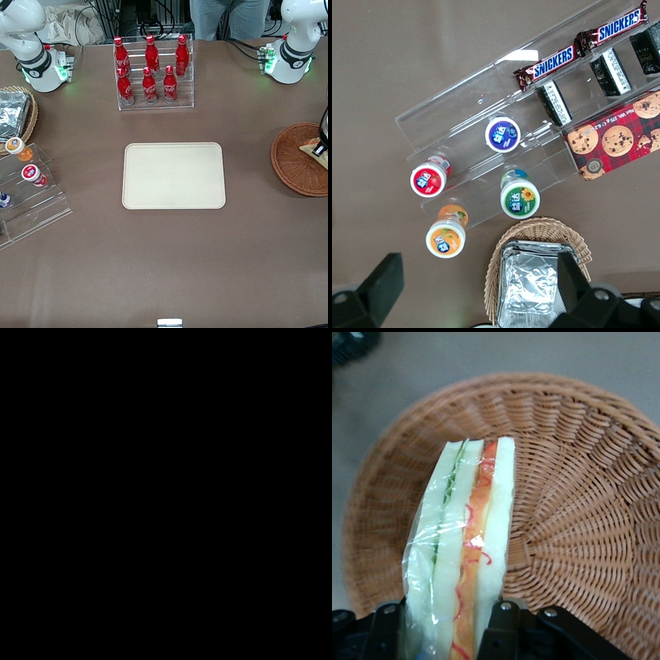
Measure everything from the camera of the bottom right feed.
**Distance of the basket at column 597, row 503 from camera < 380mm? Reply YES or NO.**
YES

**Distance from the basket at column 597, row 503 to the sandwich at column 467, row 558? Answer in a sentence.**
I get 149mm.

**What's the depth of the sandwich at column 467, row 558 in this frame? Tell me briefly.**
Looks like 125mm.

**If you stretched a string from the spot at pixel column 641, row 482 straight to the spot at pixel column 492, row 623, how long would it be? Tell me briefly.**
Best guess: 168mm.

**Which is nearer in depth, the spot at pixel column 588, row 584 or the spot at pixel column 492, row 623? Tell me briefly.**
The spot at pixel column 492, row 623, I think.

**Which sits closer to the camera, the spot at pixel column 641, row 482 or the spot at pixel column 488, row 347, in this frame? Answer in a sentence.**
The spot at pixel column 641, row 482 is closer.

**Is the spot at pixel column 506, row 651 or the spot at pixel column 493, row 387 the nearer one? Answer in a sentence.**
The closer one is the spot at pixel column 506, row 651.

